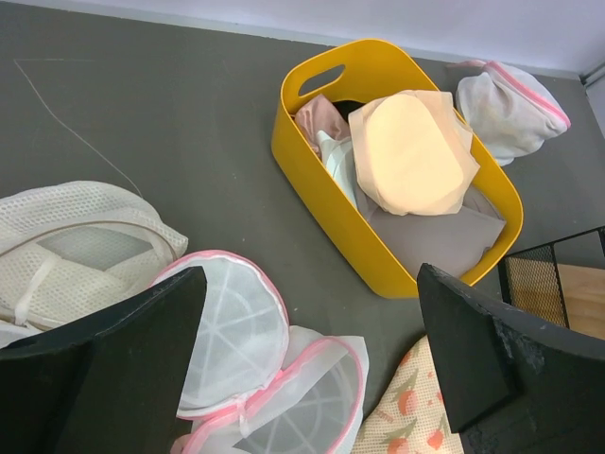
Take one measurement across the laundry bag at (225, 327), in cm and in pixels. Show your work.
Physical span: about 15.5 cm
Endpoints: (212, 251), (239, 405)
Apparent span = sqrt((239 - 212)^2 + (405 - 251)^2) = 156 px
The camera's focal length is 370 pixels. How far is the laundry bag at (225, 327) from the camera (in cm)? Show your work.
Depth = focal length * physical span / apparent span = 370 * 15.5 / 156 = 36.8 cm
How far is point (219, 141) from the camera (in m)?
0.489
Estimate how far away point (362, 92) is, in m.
0.532
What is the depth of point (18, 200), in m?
0.364
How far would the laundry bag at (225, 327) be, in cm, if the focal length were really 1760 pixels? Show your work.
Depth = focal length * physical span / apparent span = 1760 * 15.5 / 156 = 174.9 cm
